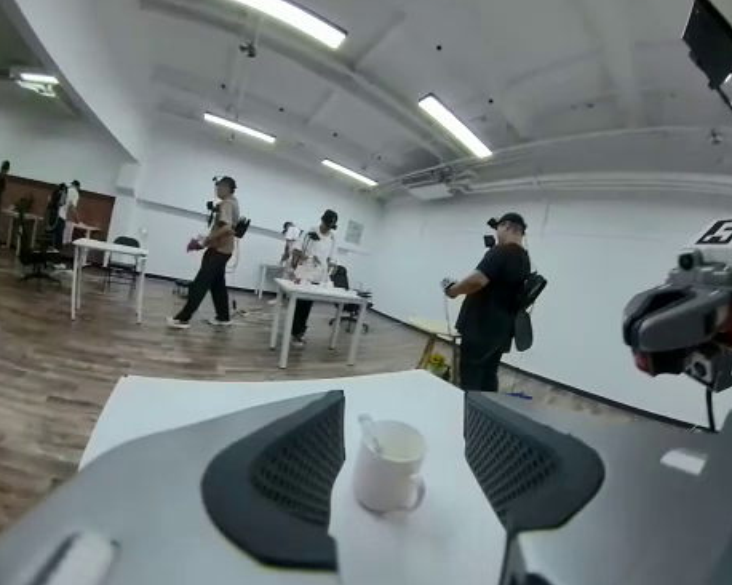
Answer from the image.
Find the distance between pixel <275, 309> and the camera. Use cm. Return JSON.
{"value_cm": 266.1}

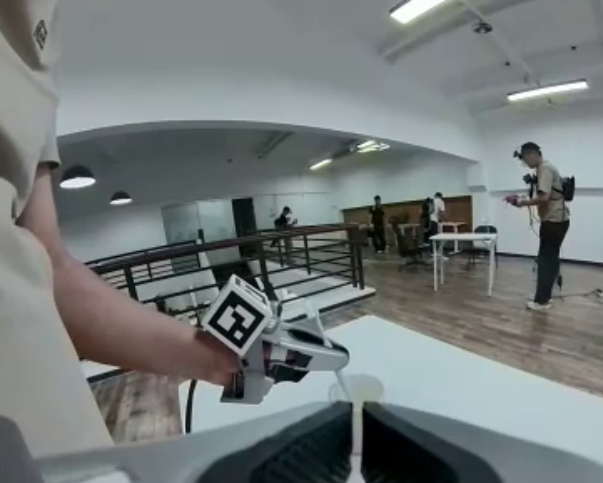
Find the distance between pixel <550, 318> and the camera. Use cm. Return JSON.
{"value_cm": 165.1}

